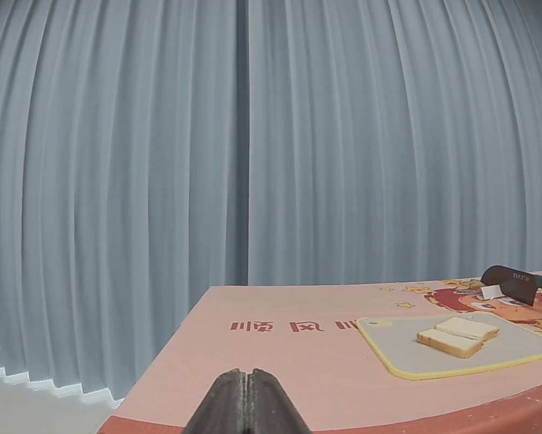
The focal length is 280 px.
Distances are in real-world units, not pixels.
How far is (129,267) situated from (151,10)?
4.552ft

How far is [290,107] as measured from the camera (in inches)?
49.39

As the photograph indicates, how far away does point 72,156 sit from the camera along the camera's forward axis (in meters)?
1.185

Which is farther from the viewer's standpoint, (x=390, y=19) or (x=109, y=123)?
(x=390, y=19)

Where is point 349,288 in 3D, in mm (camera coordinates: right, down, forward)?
(201, 180, 695)

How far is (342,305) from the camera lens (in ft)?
1.770

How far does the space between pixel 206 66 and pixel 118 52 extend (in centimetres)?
48.5

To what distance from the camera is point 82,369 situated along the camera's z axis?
1.158 m

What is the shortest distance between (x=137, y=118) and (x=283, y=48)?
791mm

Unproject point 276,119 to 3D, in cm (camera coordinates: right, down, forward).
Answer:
(3.1, -44.9, 127.2)

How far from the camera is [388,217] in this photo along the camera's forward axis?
127.5 cm

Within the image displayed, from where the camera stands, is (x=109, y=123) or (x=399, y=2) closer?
(x=109, y=123)

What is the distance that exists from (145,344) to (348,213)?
3.779 ft

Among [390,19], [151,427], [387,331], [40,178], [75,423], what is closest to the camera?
[151,427]

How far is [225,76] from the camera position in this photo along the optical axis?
1.239 metres

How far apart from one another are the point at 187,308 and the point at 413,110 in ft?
4.722

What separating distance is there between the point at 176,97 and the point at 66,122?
614 millimetres

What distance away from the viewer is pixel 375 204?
4.190ft

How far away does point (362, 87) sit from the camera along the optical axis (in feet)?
4.258

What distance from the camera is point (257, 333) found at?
1.273ft

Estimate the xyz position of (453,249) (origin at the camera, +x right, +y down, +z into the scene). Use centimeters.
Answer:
(90.7, 15.2, 127.4)

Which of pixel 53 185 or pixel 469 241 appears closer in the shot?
pixel 53 185

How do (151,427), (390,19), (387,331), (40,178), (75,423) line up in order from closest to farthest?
(151,427), (387,331), (75,423), (40,178), (390,19)
